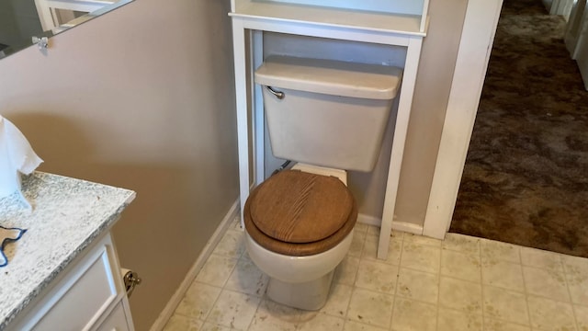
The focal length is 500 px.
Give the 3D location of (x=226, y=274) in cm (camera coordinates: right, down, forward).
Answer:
(-26, 42, 192)

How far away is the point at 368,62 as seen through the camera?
1781 mm

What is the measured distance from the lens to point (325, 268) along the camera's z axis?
1.53 meters

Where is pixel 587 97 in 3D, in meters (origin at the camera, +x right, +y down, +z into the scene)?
(1.87, -0.43, 3.16)

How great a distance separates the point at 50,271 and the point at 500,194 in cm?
210

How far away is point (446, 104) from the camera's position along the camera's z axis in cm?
177

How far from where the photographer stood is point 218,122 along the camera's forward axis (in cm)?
188

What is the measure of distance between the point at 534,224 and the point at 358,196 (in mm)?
778

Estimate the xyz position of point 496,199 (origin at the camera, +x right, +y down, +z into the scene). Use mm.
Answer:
(936, 159, 2293)

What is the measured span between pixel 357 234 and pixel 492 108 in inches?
57.2

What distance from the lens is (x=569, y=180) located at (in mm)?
2412

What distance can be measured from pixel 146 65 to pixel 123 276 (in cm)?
62

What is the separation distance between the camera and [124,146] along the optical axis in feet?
4.34

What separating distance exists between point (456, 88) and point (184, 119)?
93 cm

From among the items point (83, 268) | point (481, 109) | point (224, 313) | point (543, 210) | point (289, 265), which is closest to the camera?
point (83, 268)

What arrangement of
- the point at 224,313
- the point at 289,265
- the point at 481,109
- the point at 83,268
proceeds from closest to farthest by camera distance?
the point at 83,268 < the point at 289,265 < the point at 224,313 < the point at 481,109

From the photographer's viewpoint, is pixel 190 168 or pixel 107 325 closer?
pixel 107 325

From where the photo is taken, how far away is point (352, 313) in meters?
1.76

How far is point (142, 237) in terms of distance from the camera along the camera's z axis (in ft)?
4.83

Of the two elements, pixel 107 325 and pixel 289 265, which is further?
pixel 289 265

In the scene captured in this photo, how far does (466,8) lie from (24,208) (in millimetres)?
1381

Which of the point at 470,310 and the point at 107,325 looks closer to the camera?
the point at 107,325

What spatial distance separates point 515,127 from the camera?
285cm
